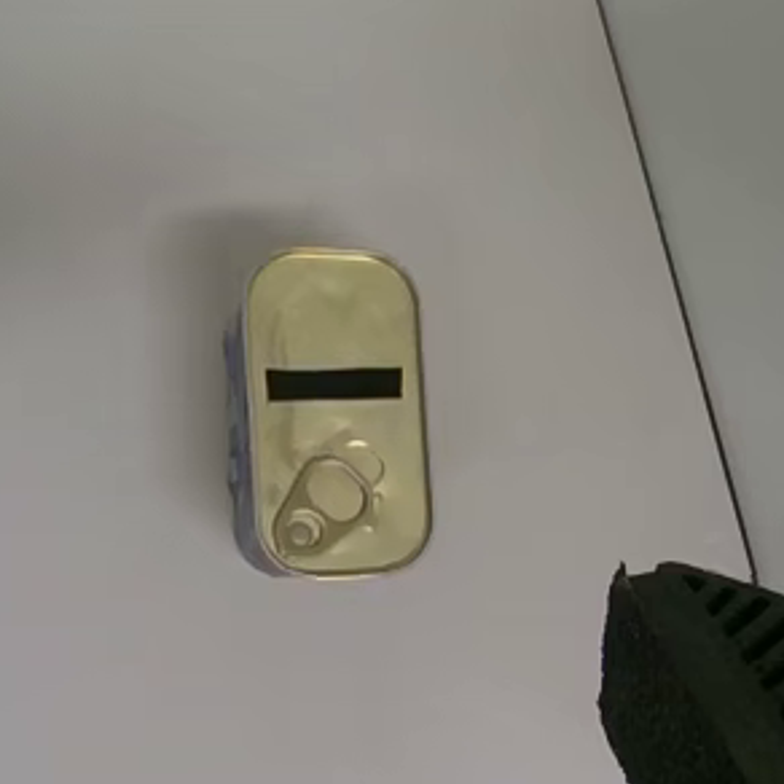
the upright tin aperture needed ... 2.3 in
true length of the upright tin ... 3.9 in
